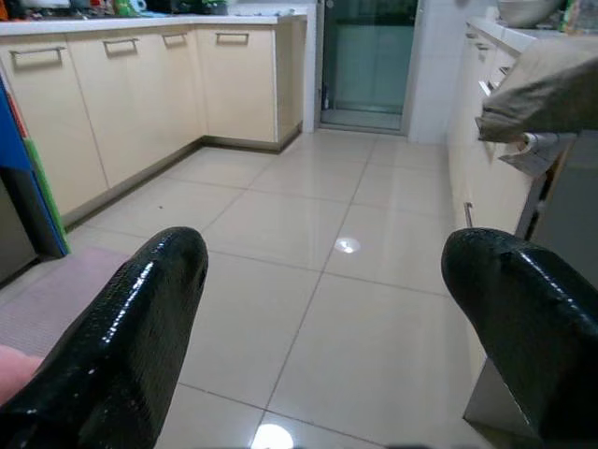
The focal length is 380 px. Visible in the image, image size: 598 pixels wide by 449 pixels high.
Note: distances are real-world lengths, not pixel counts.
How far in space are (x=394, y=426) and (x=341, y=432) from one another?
123 mm

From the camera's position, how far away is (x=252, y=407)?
91.4 cm

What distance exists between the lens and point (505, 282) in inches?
3.10

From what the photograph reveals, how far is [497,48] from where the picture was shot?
1.076m

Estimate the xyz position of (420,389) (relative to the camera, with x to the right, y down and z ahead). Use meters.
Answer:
(0.296, 0.411, 0.939)

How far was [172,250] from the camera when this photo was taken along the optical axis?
83 millimetres

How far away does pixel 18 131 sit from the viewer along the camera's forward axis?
1182 millimetres

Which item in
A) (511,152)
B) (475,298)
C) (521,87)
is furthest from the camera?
(511,152)

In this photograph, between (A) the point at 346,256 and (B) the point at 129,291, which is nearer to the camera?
(B) the point at 129,291

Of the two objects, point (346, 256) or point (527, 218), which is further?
point (346, 256)

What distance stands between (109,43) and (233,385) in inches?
57.48

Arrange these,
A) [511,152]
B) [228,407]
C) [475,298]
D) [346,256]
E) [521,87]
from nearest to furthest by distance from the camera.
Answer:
[475,298] → [521,87] → [511,152] → [228,407] → [346,256]

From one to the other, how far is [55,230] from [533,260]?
5.273 feet

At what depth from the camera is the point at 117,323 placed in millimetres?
61

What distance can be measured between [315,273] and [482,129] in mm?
852

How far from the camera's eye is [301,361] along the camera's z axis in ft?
3.331

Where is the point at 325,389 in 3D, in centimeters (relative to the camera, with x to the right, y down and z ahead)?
(6.4, 41.4, 94.7)

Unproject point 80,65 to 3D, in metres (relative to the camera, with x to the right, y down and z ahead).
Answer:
(-0.859, -0.618, 1.482)

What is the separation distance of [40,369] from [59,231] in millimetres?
1589

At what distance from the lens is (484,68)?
48.23 inches

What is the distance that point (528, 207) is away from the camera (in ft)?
2.002

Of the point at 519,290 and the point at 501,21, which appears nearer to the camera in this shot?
the point at 519,290

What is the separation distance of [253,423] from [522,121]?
818mm
